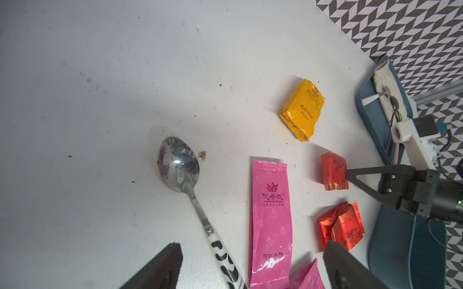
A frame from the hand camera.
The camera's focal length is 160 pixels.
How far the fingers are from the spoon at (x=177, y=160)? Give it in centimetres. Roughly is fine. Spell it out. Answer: Nine centimetres.
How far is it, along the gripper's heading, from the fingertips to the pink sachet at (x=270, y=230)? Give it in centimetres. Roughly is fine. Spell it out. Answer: Eight centimetres.
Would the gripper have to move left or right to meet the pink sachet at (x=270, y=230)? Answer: Right.
